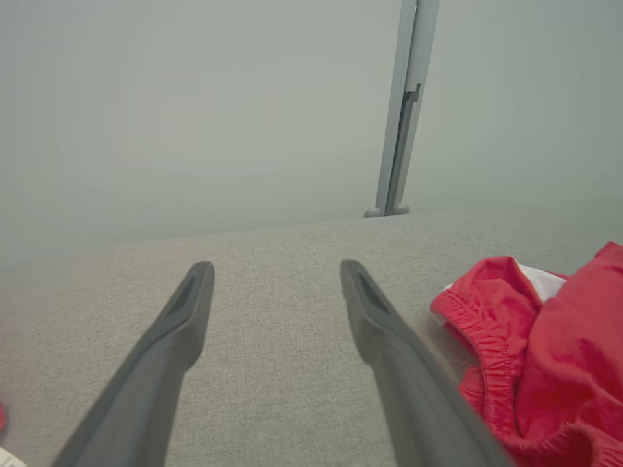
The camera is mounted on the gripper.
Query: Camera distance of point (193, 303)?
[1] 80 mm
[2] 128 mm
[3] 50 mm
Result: [1] 80 mm
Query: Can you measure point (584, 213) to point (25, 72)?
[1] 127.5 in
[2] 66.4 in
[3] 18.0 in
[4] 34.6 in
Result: [4] 34.6 in
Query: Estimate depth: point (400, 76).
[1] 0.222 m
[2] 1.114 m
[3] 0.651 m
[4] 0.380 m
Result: [3] 0.651 m
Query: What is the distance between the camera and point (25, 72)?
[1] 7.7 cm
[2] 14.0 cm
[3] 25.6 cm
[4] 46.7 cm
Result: [4] 46.7 cm
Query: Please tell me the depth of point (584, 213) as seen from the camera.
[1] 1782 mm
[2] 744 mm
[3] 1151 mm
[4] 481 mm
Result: [4] 481 mm
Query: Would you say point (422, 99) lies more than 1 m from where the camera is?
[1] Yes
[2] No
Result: [2] No
